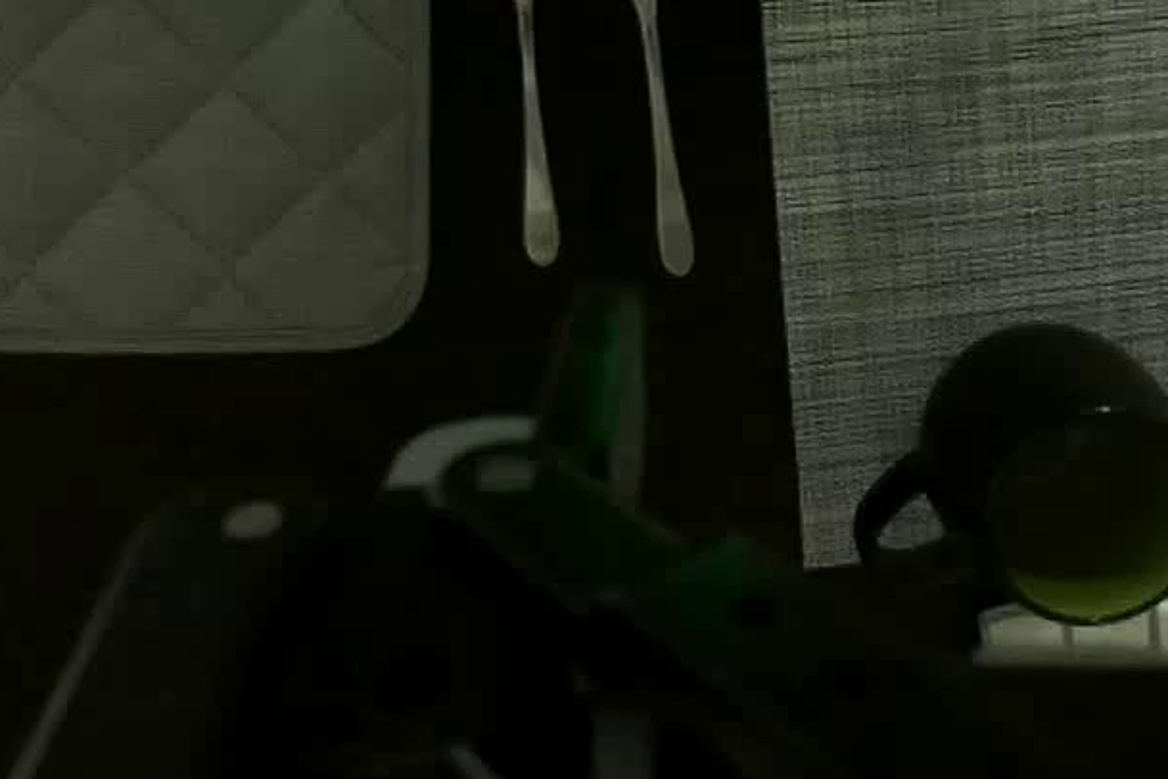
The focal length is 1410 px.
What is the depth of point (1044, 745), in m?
0.077
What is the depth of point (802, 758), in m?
0.079
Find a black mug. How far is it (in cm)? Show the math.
Pixel: (1061, 474)
Opposite edges: (1002, 599), (1098, 337)
Size in the image = √((1098 − 1002)² + (599 − 337)²) = 279 px
True size ≈ 10.8 cm
Depth = focal length × true size / size in the image = 1410 × 10.8 / 279 = 54.6 cm
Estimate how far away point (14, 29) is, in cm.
52.7
